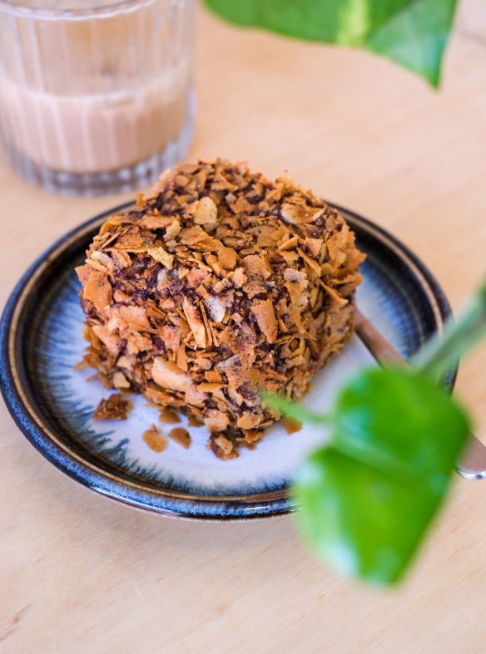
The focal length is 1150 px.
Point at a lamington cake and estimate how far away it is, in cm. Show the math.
Location: (219, 297)
Edges: (99, 374), (341, 217)
Apparent size = sqrt((341 - 99)^2 + (374 - 217)^2) = 288 px
Actual size ≈ 8.3 cm
Distance from the camera = focal length * actual size / apparent size = 1150 * 8.3 / 288 = 33.1 cm
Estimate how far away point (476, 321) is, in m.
0.162
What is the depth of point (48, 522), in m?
0.324
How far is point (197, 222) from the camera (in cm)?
34.1
